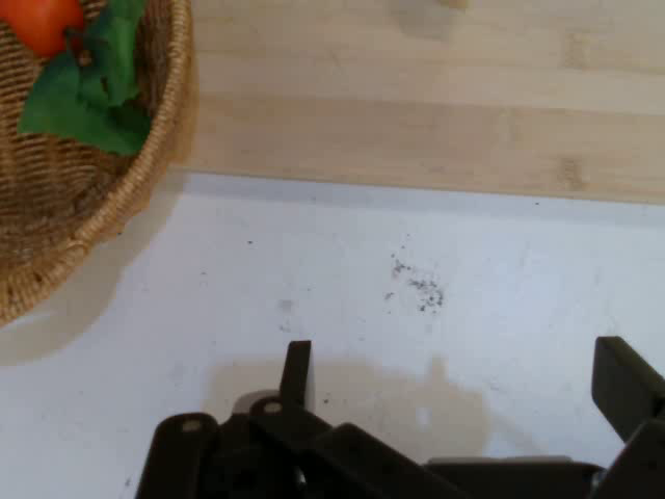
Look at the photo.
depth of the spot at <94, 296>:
14.6 inches.
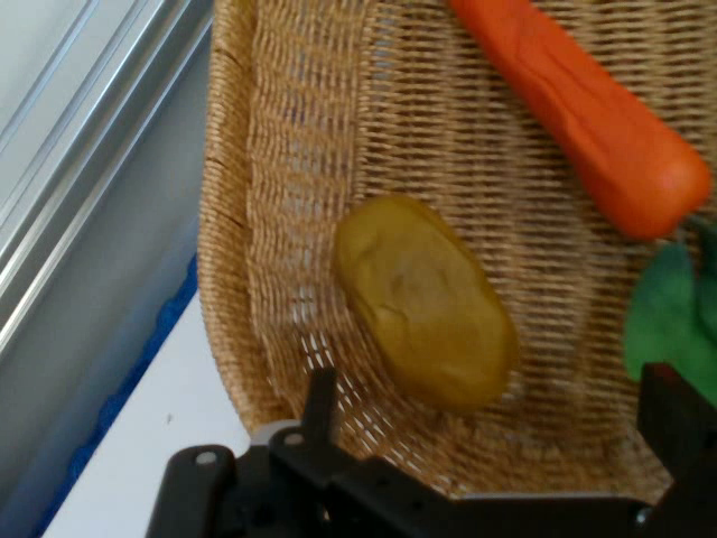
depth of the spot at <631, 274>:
11.4 inches.
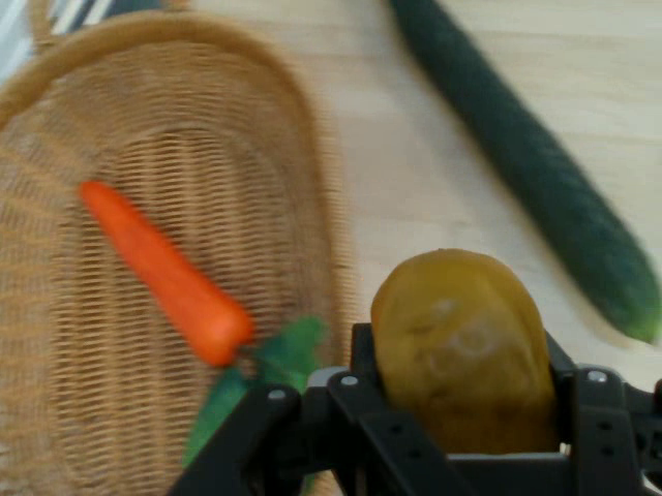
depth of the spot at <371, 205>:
16.7 inches.
